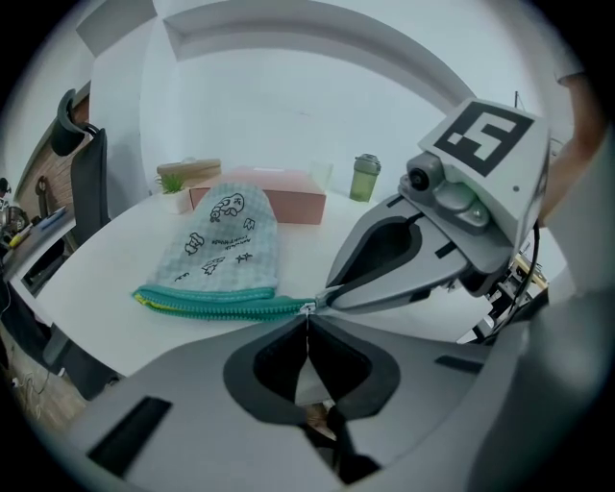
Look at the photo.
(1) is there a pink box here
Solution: Yep.
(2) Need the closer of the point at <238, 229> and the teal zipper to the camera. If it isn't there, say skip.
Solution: The teal zipper sits closer.
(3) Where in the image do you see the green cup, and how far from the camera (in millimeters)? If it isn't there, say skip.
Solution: <365, 179>, 415 millimeters
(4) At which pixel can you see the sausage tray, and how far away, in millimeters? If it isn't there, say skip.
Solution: skip
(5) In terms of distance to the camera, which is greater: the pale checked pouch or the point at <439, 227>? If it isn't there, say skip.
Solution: The farther one is the pale checked pouch.
